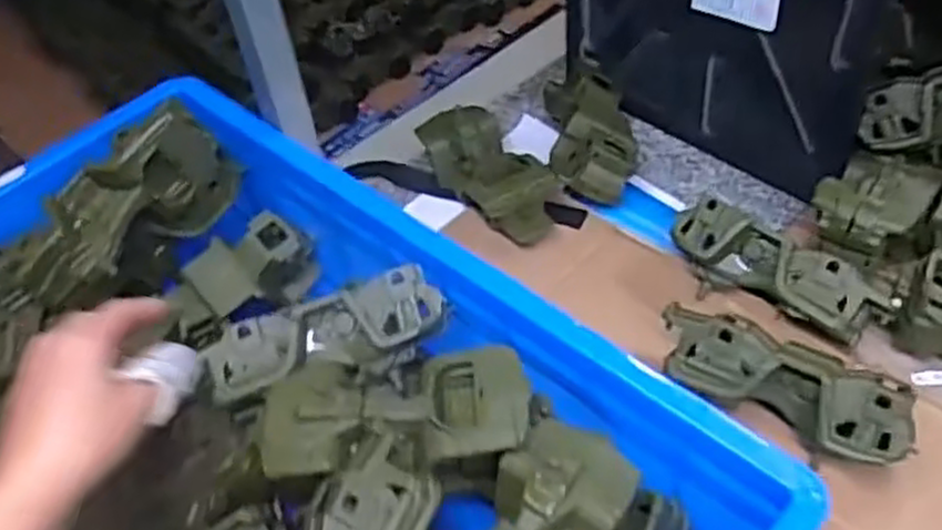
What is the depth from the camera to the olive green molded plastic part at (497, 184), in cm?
84.0
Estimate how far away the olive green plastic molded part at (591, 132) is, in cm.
85.0
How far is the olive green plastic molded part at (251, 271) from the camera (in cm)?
72.7
